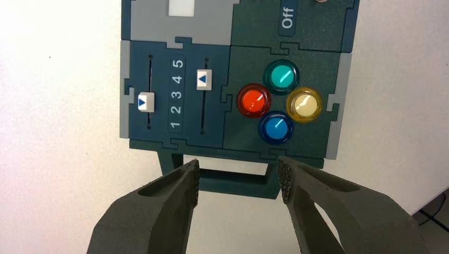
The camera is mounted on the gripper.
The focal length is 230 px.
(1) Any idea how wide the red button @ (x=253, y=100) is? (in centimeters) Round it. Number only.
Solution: 3
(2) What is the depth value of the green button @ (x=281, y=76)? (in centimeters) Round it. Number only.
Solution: 20
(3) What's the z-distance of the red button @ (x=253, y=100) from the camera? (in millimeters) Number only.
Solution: 208
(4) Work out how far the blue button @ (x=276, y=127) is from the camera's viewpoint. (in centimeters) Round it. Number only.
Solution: 21
